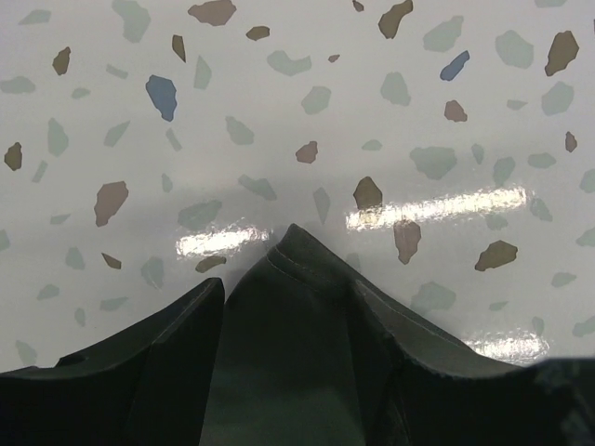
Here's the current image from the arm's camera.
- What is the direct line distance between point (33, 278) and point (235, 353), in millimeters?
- Approximately 100 mm.
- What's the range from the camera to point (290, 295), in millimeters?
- Approximately 150 mm.
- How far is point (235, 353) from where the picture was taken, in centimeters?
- Approximately 15.4 cm.
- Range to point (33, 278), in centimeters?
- Approximately 16.4 cm.
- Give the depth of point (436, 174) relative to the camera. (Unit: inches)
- Approximately 6.2 in.
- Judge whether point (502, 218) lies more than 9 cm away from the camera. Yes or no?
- Yes.
